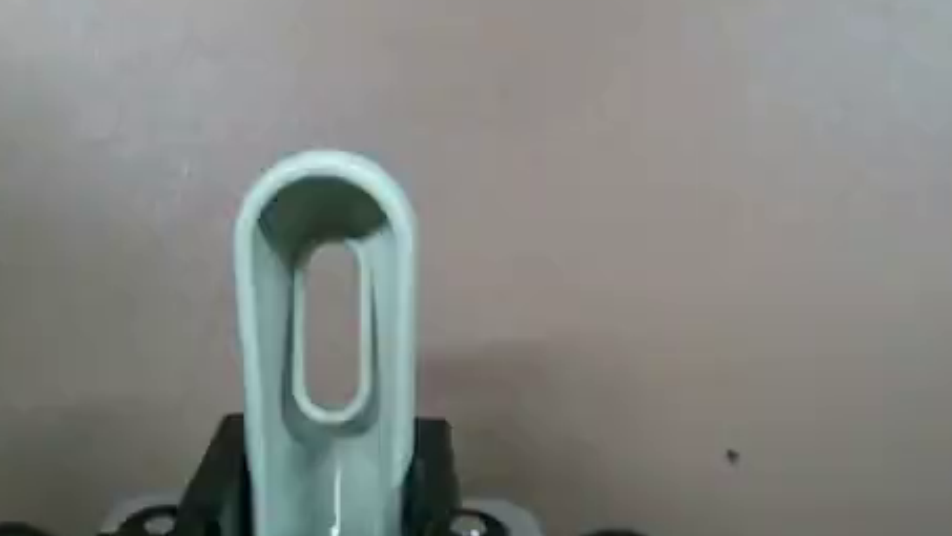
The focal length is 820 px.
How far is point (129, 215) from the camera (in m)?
0.244
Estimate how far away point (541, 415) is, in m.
0.231
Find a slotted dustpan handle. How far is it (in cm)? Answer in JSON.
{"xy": [328, 467], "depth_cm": 15.1}
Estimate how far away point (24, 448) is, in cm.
23.2
